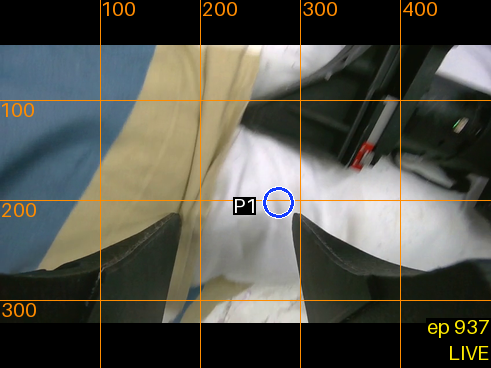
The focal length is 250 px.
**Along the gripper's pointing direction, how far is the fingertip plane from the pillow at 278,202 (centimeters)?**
1.8

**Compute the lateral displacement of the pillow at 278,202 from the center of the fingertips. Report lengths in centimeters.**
2.7 to the right

